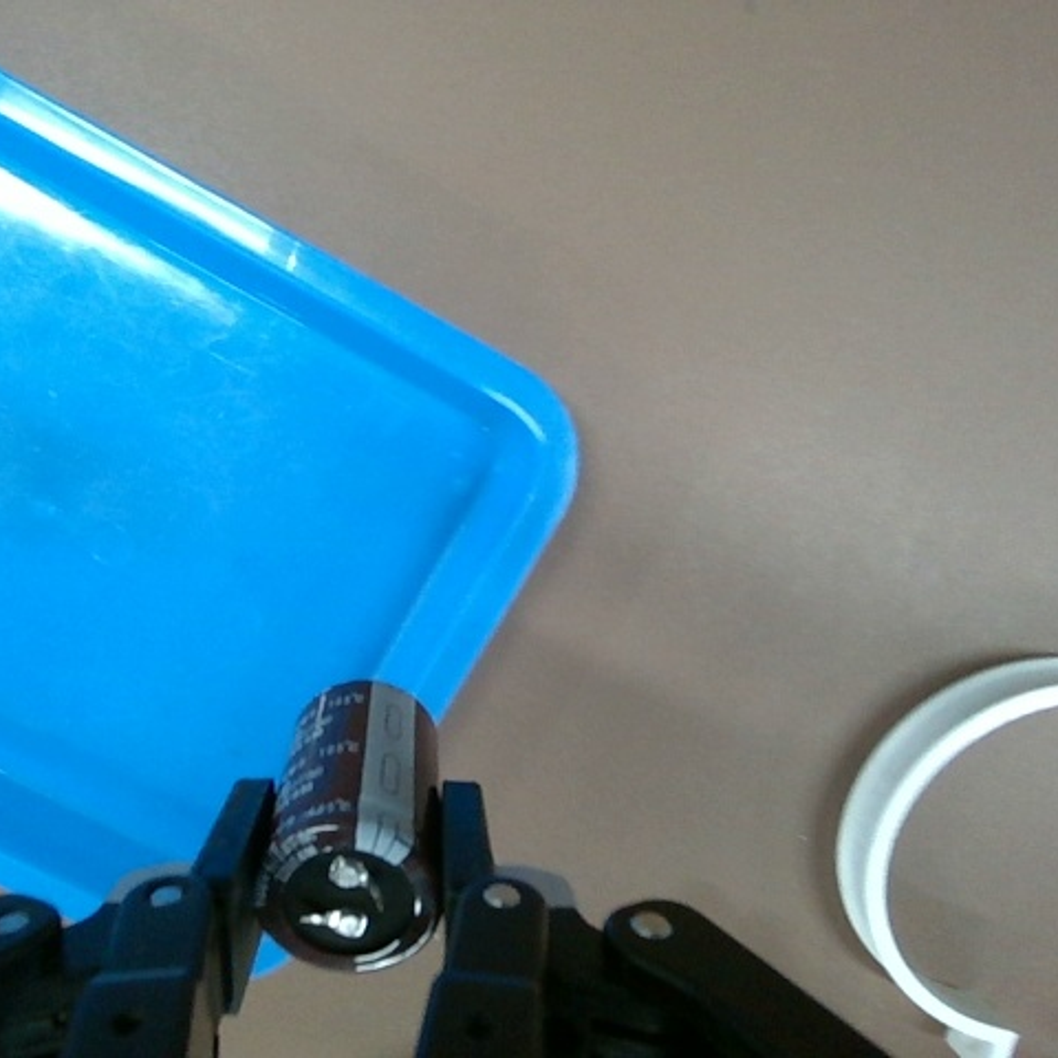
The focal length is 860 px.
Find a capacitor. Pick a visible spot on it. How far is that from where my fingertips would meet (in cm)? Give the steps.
Where the fingertips would meet: at (354, 861), depth ≈ 16.4 cm
Capacitor: at (349, 871), depth ≈ 13.0 cm
Ahead = object depth - fingertip depth = 13.0 - 16.4 = -3.4 cm
Right of the fingertips ≈ 0.1 cm
Down from the fingertips ≈ -1.1 cm
Total distance = √(ahead² + right² + down²) = √((-3.4)² + 0.1² + (-1.1)²) = 3.6 cm
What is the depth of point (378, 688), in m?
0.17
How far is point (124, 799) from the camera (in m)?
0.35
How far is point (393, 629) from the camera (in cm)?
33.6
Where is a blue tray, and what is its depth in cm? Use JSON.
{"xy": [80, 472], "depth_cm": 32.3}
